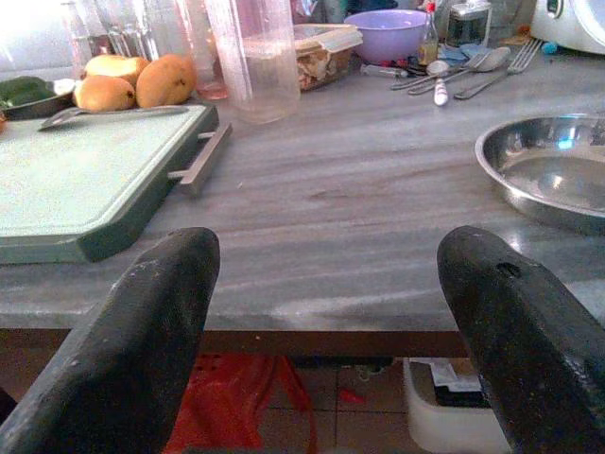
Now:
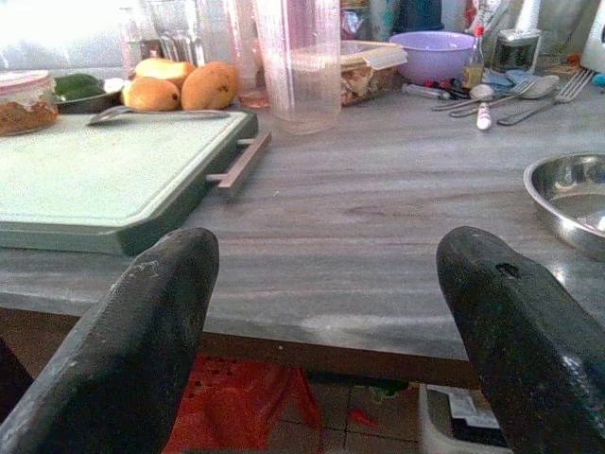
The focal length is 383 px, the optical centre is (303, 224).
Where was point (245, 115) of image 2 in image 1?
[204, 108]
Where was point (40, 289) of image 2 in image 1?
[1, 305]
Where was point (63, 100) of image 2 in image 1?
[10, 106]
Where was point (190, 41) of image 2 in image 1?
[141, 34]
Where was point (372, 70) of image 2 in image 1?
[329, 53]
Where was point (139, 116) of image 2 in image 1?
[93, 117]
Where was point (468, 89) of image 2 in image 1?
[425, 66]
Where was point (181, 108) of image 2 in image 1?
[137, 106]
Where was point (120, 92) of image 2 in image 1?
[71, 93]
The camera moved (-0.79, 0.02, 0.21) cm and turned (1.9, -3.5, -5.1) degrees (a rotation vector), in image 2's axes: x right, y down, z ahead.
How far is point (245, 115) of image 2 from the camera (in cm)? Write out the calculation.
In image 1: (204, 108)
Lens distortion: small
With the camera's turn undone = (204, 108) rotated by (-1.9, 3.5, 5.1) degrees = (239, 116)
Disparity in x = 239 - 245 = -6 px, too small to triangulate
Depth by eye ~ 45.6 cm
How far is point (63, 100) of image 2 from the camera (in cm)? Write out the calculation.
In image 1: (10, 106)
Lens distortion: small
With the camera's turn undone = (10, 106) rotated by (-1.9, 3.5, 5.1) degrees = (58, 101)
Disparity in x = 58 - 63 = -5 px, too small to triangulate
Depth by eye ~ 55.6 cm
